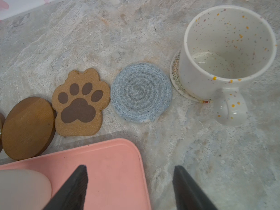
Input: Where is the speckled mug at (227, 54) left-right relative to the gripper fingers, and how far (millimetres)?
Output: Right by 154 mm.
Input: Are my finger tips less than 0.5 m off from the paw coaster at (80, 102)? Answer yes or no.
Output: Yes.
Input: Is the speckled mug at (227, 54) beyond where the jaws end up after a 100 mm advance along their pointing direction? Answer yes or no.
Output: Yes.
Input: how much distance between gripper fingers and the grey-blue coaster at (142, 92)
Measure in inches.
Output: 7.0 in.
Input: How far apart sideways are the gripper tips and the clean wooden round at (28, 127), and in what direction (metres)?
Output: Left by 0.184 m.
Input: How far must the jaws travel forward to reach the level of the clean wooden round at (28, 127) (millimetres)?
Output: 162 mm.
